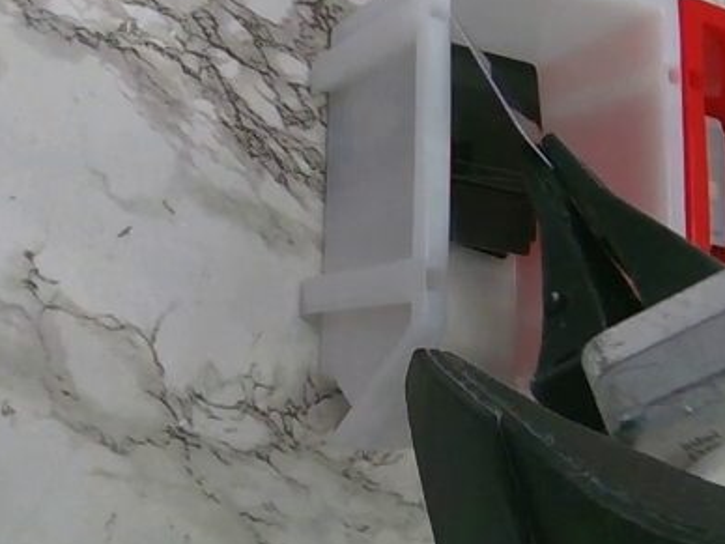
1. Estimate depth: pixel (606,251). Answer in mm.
246 millimetres
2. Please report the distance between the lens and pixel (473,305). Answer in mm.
365 millimetres
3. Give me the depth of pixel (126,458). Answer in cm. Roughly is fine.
28 centimetres
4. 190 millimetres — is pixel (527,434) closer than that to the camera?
Yes
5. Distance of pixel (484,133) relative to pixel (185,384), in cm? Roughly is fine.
17 centimetres
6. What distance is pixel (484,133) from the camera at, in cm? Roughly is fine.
36 centimetres
